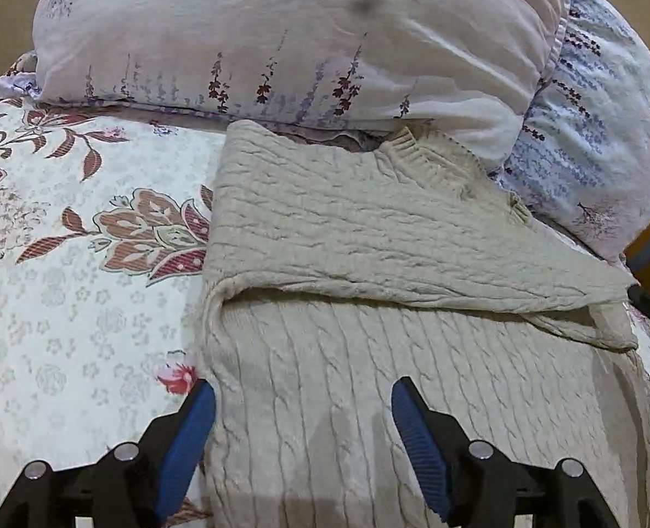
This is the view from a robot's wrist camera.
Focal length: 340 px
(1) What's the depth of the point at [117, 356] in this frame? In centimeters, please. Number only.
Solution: 12.2
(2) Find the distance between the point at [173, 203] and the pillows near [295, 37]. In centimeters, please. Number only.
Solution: 15.6
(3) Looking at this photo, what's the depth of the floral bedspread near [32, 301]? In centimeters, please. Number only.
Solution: 11.9
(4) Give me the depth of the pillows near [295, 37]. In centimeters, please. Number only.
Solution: 21.7
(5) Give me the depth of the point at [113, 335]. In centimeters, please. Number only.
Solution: 12.7
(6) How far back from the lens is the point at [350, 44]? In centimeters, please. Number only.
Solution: 22.8
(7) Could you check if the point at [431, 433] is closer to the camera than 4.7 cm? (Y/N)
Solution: N.
